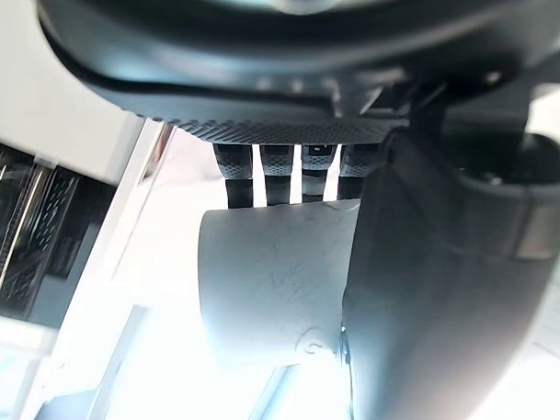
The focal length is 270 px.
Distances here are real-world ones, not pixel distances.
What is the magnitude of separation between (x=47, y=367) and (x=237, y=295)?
3.976 ft

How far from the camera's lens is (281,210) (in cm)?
11.8

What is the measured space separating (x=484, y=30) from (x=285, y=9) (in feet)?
0.092

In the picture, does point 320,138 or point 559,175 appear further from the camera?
point 320,138

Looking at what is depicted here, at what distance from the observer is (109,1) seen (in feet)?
0.135

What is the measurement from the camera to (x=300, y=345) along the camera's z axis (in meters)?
0.095

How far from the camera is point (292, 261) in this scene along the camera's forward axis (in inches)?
3.94

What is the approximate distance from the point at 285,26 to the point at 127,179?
3.180ft

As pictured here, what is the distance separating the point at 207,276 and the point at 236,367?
37 mm

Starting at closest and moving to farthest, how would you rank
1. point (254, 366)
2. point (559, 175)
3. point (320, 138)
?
point (559, 175) → point (320, 138) → point (254, 366)

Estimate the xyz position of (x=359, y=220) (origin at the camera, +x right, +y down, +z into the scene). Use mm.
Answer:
(18, 2, 62)

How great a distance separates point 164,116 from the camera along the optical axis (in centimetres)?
6.4

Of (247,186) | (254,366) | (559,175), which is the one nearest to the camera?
(559,175)

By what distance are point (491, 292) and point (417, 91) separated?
0.035 metres

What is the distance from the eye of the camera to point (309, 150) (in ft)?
0.366

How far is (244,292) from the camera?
0.321 ft

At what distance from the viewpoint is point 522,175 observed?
0.124 ft

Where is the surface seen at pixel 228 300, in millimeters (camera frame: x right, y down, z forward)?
(-18, 32, 98)

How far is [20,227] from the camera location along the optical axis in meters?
0.860

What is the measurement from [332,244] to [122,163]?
3.084 feet

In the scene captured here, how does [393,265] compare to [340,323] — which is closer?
[393,265]

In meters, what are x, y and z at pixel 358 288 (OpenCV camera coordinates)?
(0.019, 0.019, 0.064)

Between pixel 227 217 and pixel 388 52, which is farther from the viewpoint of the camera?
pixel 227 217
